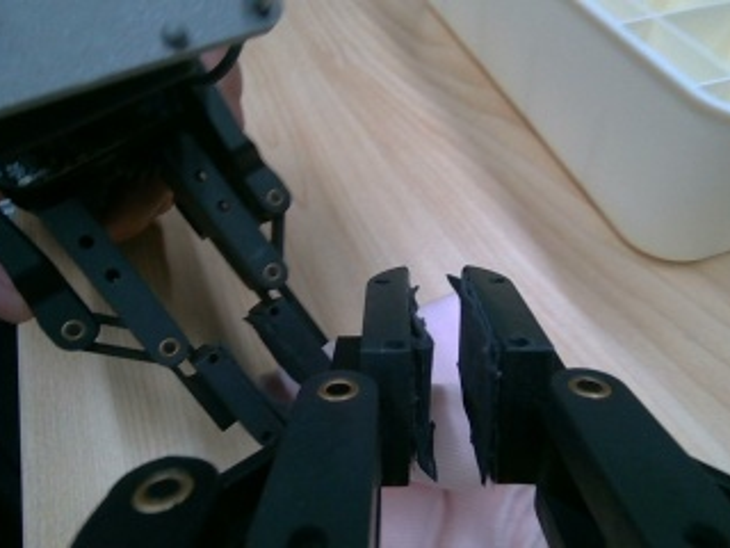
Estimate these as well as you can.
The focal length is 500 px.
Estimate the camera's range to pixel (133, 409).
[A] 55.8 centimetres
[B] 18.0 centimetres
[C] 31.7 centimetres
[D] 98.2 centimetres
B
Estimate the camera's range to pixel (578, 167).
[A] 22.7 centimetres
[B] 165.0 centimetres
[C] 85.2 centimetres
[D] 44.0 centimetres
A
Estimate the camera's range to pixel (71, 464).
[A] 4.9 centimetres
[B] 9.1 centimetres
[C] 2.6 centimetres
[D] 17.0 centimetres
D
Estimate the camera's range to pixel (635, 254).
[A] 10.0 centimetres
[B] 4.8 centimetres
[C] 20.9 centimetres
C
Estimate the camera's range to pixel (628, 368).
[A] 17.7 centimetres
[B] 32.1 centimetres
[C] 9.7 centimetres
A
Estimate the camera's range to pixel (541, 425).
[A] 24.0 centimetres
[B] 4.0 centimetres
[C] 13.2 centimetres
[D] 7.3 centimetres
D
